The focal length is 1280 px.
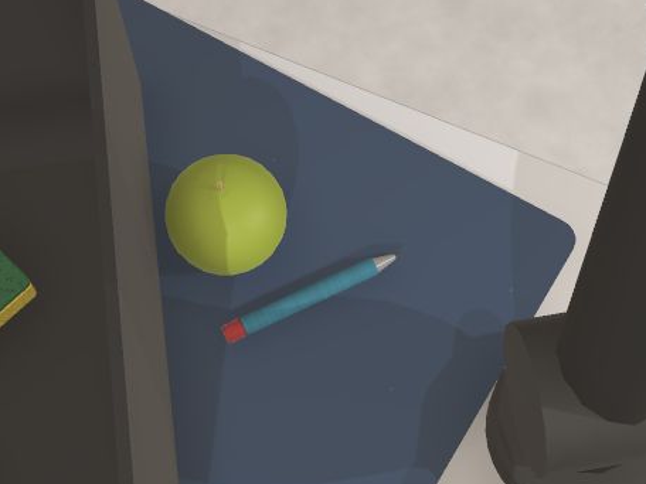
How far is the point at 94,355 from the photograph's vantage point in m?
0.846

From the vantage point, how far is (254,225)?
815 millimetres

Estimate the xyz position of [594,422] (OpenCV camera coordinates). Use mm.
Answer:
(145, 97, 686)

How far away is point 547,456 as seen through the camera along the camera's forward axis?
0.693 metres

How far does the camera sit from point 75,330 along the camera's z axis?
2.799ft

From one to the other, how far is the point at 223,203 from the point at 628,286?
322 millimetres

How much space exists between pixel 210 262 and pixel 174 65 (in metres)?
0.186

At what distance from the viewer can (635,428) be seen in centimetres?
69.1

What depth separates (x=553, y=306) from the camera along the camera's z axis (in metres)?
0.862

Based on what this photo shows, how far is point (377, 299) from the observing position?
0.862 meters

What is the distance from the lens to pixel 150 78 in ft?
3.066

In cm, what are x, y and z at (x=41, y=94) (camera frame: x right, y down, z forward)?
(-20.1, -10.6, 91.3)

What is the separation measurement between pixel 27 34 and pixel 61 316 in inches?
7.44

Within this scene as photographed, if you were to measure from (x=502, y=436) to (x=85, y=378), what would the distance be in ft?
0.893

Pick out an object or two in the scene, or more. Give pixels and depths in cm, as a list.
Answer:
- marker (306, 297): 85.0 cm
